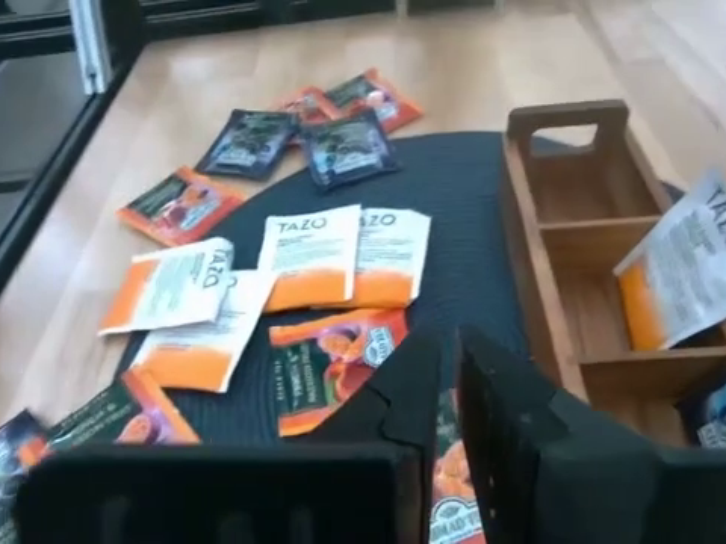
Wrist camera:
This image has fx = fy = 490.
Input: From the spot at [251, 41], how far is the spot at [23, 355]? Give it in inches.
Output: Roughly 16in in a straight line.
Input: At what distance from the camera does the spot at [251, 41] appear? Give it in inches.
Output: That's 22in.
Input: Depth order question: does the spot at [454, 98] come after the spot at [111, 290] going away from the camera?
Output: yes
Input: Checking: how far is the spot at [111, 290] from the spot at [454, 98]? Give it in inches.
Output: I get 12in.
